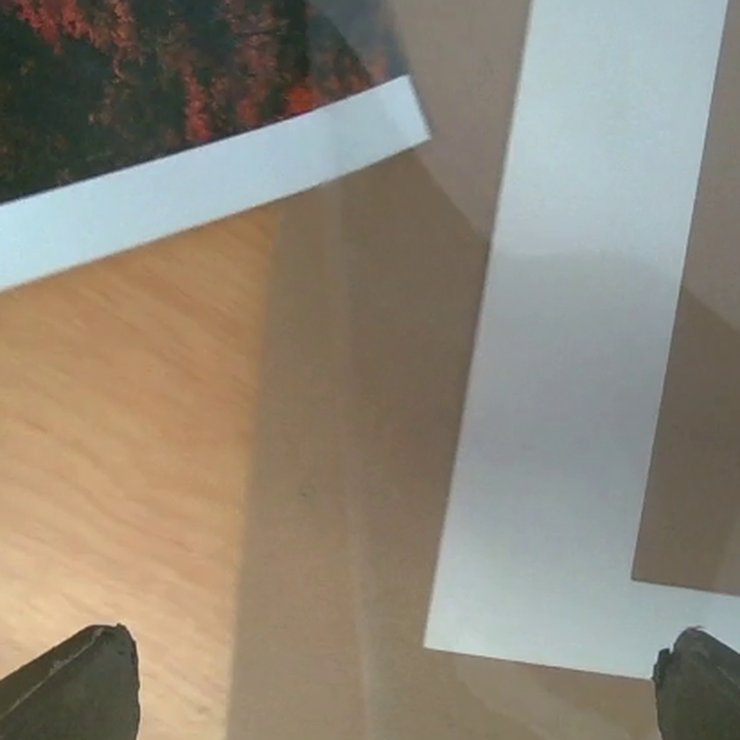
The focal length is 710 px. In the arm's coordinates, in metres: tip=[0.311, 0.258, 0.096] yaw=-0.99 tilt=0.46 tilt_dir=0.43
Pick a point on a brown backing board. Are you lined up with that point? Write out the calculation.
Brown backing board: at (363, 530)
Where the gripper would land: (372, 550)
Error right in the picture: about -0.003 m
Error up in the picture: about 0.005 m
Picture right, in the arm's axes = (cos(yaw), sin(yaw)) = (cos(-0.99), sin(-0.99)) = (0.549, -0.836)
Picture up, in the arm's axes = (-sin(yaw), cos(yaw)) = (0.836, 0.549)
Move = error right * picture right + error up * picture up = -0.003 * (0.549, -0.836) + 0.005 * (0.836, 0.549) = (0.003, 0.005) m
Goal = tip + move = (0.311, 0.258) + (0.003, 0.005) = (0.314, 0.263) m
Length of the move = sqrt(0.003^2 + 0.005^2) = 0.006 m
Lined up (within 0.02 m)? 0.006 < 0.02, so yes
